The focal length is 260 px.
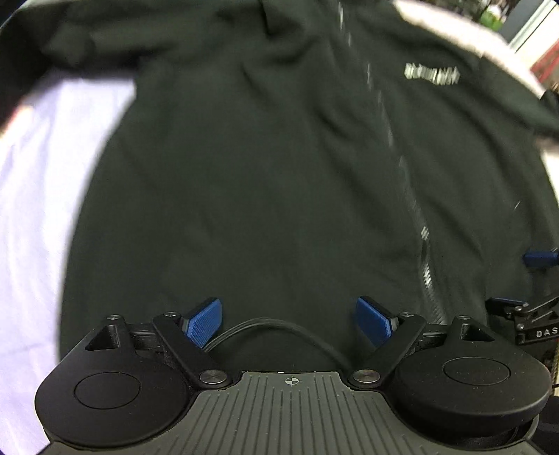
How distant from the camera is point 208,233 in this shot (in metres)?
0.169

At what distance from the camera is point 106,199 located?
0.157m

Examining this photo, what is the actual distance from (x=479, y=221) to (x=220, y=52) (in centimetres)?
31.2

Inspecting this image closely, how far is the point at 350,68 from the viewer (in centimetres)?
24.0

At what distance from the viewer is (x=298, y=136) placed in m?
0.209

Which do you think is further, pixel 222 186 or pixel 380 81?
pixel 380 81

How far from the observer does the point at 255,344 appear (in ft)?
0.508

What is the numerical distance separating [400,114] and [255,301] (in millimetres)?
233

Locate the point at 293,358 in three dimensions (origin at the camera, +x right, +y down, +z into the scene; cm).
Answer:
(0.1, 7.4, 15.4)

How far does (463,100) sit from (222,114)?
29.6cm

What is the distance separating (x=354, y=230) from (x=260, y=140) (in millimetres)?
103

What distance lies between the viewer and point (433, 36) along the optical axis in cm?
24.8

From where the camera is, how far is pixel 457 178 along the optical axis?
0.706ft

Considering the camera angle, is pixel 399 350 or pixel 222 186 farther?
pixel 222 186

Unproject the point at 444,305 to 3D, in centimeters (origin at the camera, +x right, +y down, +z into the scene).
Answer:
(12.0, 5.1, 17.6)

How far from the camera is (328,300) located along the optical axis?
16.6 cm

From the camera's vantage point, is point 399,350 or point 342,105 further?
point 342,105
